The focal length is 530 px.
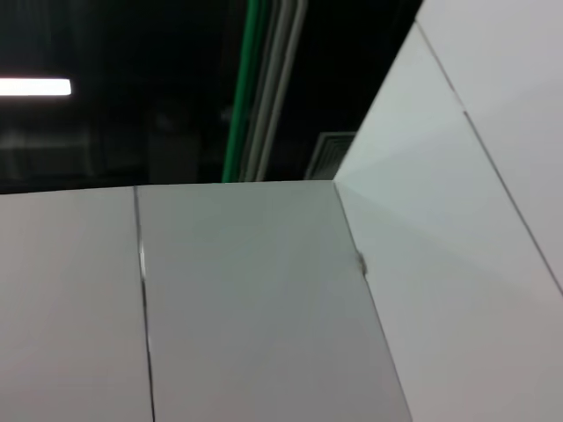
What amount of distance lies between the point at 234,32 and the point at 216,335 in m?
2.31

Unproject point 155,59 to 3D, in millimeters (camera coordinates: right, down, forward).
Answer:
(-711, -828, 2886)

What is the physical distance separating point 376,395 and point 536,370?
0.32 m

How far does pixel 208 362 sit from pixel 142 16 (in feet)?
7.59

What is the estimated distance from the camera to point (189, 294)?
90.3 cm

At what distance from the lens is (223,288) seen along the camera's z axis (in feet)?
3.03

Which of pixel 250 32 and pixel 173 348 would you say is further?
pixel 250 32

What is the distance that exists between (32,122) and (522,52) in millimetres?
3046

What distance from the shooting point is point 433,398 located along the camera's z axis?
0.80 m

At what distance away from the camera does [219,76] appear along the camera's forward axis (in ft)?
9.95

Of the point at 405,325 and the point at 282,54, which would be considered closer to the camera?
the point at 405,325

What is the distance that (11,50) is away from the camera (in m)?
2.76

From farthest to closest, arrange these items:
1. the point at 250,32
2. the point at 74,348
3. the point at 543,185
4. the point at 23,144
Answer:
the point at 23,144 > the point at 250,32 > the point at 74,348 > the point at 543,185

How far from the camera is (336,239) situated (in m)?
1.04

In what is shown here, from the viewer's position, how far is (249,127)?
9.687ft

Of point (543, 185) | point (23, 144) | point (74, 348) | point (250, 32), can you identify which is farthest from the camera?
point (23, 144)

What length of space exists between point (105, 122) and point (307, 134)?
119.5cm

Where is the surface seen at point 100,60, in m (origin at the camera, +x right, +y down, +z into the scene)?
(-0.987, -0.808, 2.842)

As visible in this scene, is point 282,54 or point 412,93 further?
point 282,54

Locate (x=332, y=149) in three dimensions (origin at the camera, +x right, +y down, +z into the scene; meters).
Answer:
(0.287, -0.397, 3.352)

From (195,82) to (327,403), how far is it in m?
2.48

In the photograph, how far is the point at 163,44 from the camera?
2823 millimetres

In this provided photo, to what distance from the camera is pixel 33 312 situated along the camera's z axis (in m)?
0.83
